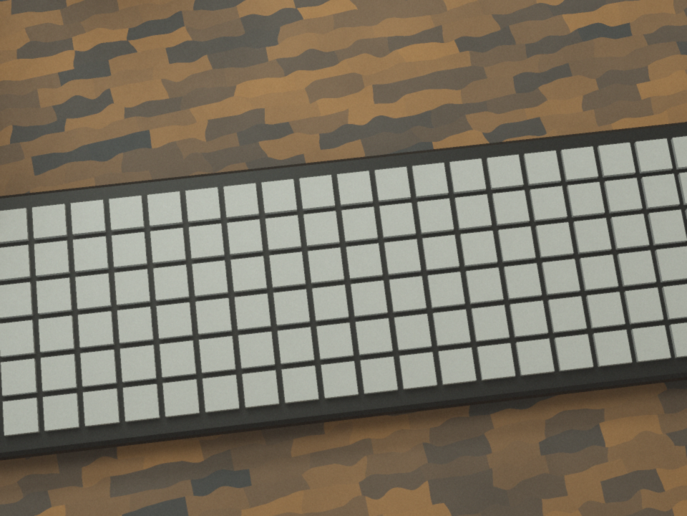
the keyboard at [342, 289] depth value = 0.613 m
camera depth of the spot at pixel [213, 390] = 0.599 m
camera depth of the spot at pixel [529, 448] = 0.611 m
